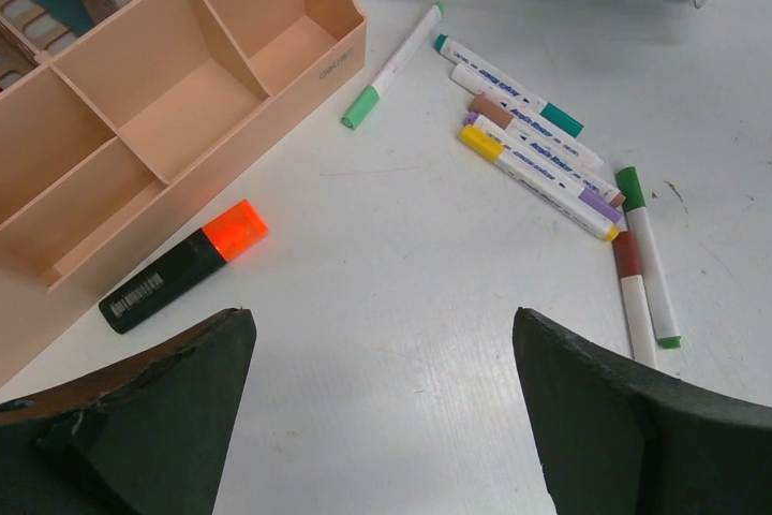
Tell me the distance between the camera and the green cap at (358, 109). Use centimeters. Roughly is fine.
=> Approx. 31 cm
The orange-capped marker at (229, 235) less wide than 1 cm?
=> No
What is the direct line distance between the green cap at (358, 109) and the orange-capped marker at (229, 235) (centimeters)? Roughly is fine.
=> Approx. 12 cm
